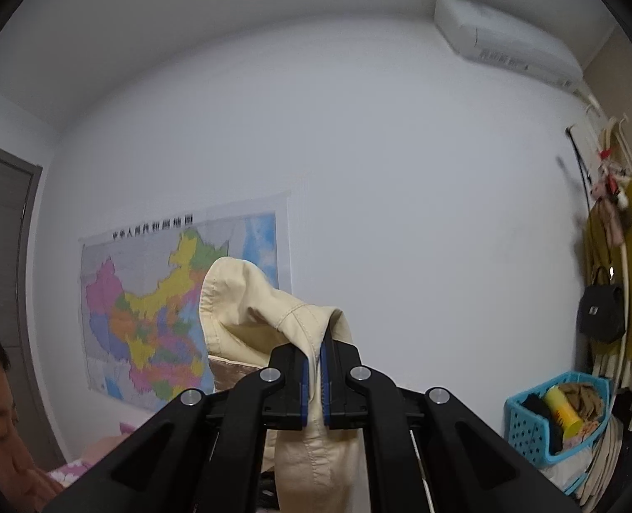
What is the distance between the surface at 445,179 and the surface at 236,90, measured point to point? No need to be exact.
Roughly 0.71 m in a straight line.
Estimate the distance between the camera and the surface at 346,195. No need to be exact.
Roughly 0.62 m.
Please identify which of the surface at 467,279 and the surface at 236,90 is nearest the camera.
The surface at 467,279, by the look of it.
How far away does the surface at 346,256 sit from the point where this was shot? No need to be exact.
About 0.61 m.
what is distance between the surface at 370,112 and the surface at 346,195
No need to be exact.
Roughly 0.27 m.
